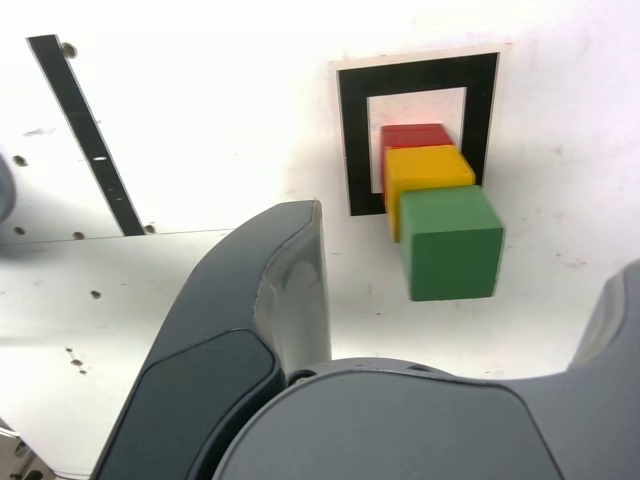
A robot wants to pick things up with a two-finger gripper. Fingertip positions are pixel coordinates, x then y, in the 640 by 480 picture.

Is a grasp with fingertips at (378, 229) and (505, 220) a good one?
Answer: Yes

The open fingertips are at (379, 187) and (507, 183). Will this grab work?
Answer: Yes

